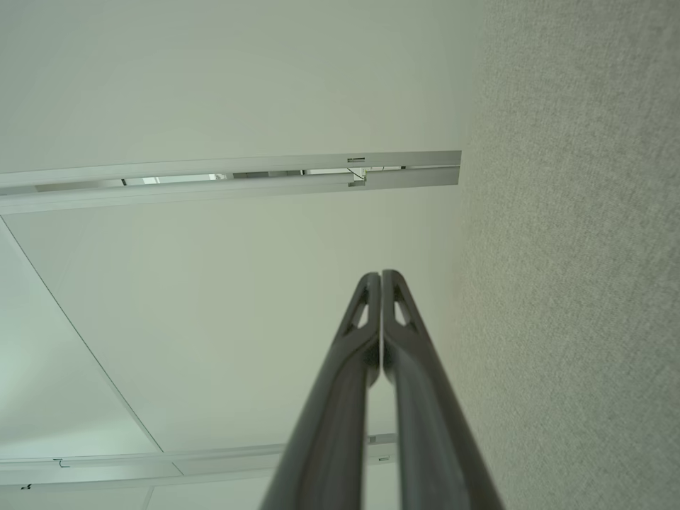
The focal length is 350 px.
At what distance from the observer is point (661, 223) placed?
0.430ft

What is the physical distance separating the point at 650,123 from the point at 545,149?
78 millimetres

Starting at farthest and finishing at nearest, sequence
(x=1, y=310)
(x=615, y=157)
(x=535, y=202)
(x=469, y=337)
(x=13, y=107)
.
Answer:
(x=1, y=310), (x=13, y=107), (x=469, y=337), (x=535, y=202), (x=615, y=157)

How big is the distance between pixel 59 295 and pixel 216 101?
649 millimetres

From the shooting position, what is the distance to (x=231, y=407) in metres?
1.142

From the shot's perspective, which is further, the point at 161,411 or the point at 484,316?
the point at 161,411

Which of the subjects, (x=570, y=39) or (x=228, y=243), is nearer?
(x=570, y=39)

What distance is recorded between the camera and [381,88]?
64.0cm

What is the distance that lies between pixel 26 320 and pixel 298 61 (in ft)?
3.102

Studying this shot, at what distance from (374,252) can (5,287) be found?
900 millimetres

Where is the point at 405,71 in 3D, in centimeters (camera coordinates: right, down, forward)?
(11.9, -33.4, 62.2)

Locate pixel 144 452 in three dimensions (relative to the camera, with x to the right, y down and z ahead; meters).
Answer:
(-0.688, 0.700, 1.263)

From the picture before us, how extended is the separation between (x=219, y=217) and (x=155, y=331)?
40.7 cm

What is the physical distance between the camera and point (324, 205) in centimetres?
76.8

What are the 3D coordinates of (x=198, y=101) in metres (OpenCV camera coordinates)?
(-0.262, -0.285, 0.663)

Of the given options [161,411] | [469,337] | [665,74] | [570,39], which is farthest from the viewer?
[161,411]

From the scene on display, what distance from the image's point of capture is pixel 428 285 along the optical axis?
88.5 cm

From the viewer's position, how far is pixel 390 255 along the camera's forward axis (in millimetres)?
837

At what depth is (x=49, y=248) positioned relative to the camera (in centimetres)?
82.8

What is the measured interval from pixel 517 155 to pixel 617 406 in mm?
172

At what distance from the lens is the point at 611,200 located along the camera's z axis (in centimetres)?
15.7

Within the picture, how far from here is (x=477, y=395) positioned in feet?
1.182

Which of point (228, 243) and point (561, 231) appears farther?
point (228, 243)
